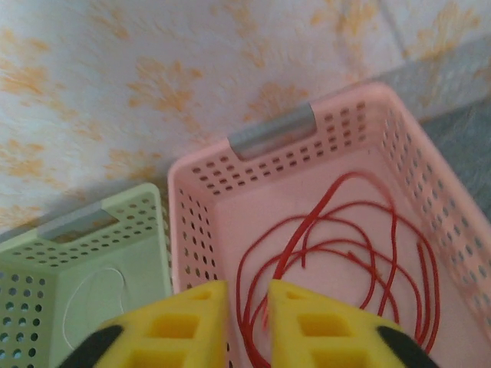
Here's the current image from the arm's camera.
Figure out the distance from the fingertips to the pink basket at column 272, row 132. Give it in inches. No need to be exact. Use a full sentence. The gap from the gripper tips to the pink basket at column 272, row 132 is around 8 in.
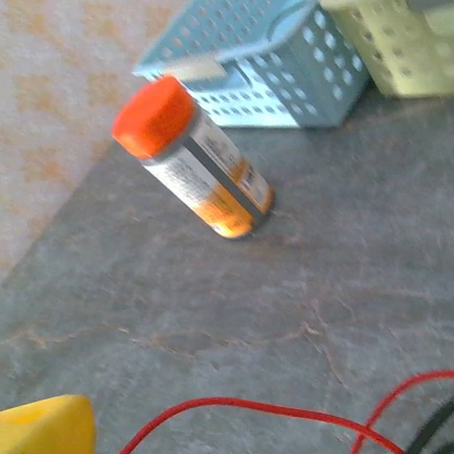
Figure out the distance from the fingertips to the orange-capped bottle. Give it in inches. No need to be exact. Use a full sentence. The gap from the gripper tips to the orange-capped bottle is around 8 in.
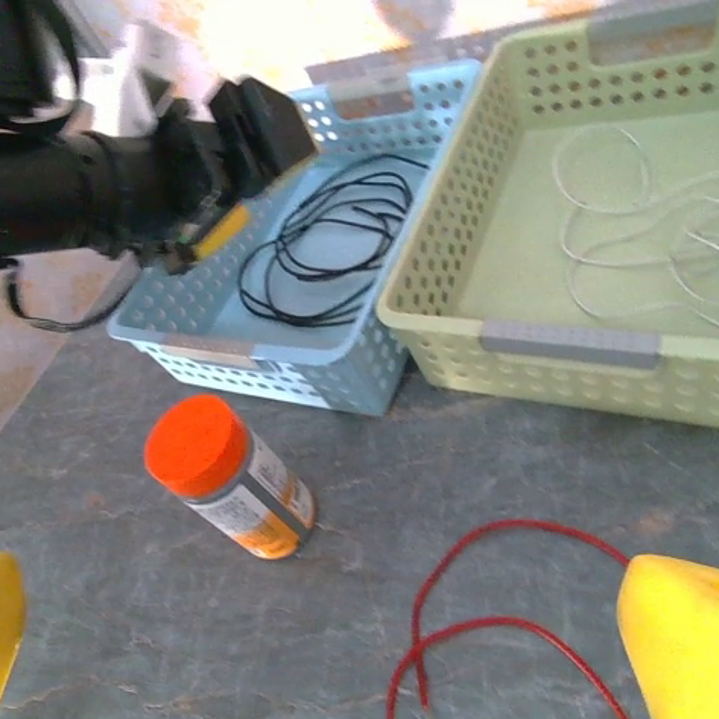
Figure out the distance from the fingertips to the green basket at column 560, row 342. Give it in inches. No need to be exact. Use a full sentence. The gap from the gripper tips to the green basket is around 9 in.
